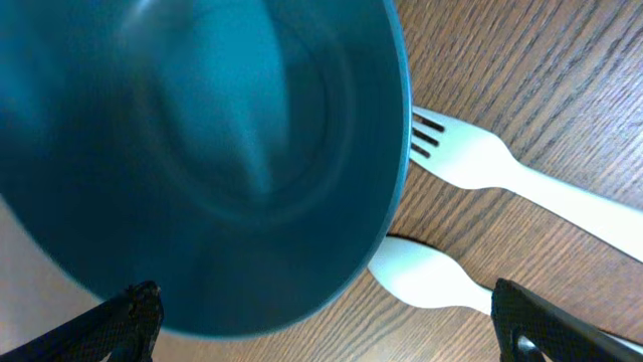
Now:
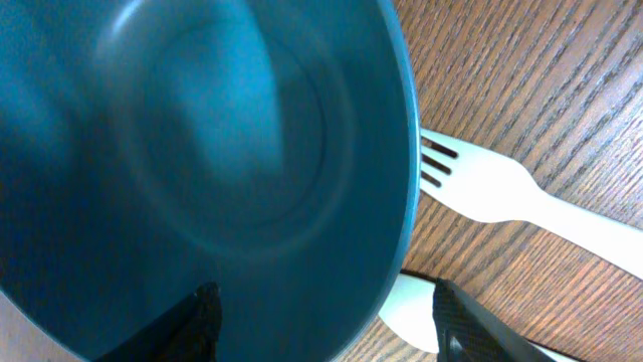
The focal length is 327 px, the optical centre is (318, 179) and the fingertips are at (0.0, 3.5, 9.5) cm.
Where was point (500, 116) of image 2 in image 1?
[482, 95]
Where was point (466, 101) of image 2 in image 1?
[453, 81]
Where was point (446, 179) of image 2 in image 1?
[435, 151]
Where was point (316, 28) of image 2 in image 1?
[321, 14]
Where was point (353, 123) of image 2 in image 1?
[353, 100]
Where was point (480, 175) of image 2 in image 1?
[465, 148]
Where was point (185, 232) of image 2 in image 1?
[198, 202]
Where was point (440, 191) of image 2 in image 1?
[429, 161]
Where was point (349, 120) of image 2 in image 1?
[349, 98]
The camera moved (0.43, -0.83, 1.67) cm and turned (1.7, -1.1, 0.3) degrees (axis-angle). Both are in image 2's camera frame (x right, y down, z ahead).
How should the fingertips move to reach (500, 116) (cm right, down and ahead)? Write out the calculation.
Match in image 1: (482, 95)
Lens distortion: small
Without the rotation = (482, 95) rotated by (-1.7, 1.1, -0.3) degrees = (488, 104)
Shift in x = 488 - 500 = -12 px
Pixels from centre = 488 - 318 = 170 px
Depth = (focal length · move right - pixels from centre · move ahead) / shift = (327 · 0.43 - 170 · 1.67) / (-12) = (140.61 - 283.9) / (-12) = -143.29 / (-12) = 11.9 cm
Right of the camera = (x - centre x) · depth / focal length = (500 - 318) · 11.9 / 327 = 6.6 cm
Down from the camera = (y - centre y) · depth / focal length = (116 - 179) · 11.9 / 327 = -2.3 cm
From the fingertips = (right, down, depth) - fingertips = (6.6, -2.3, 11.9) - (0.0, 3.5, 9.5) = (6.6, -5.8, 2.4) cm
Between the fingers? no
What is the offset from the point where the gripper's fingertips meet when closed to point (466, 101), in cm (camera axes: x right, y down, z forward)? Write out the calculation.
Match in image 1: (453, 81)
Lens distortion: small
Without the rotation = (453, 81) rotated by (-1.7, 1.1, -0.3) degrees = (459, 90)
Shift in y = 90 - 101 = -11 px
Pixels from centre = 90 - 179 = -89 px
Depth = (focal length · move down - pixels from centre · move ahead) / shift = (327 · (-0.83) - (-89) · 1.67) / (-11) = (-271.41 - (-148.63)) / (-11) = -122.78 / (-11) = 11.2 cm
Right of the camera = (x - centre x) · depth / focal length = (466 - 318) · 11.2 / 327 = 5.1 cm
Down from the camera = (y - centre y) · depth / focal length = (101 - 179) · 11.2 / 327 = -2.7 cm
From the fingertips = (right, down, depth) - fingertips = (5.1, -2.7, 11.2) - (0.0, 3.5, 9.5) = (5.1, -6.2, 1.7) cm
Between the fingers? no
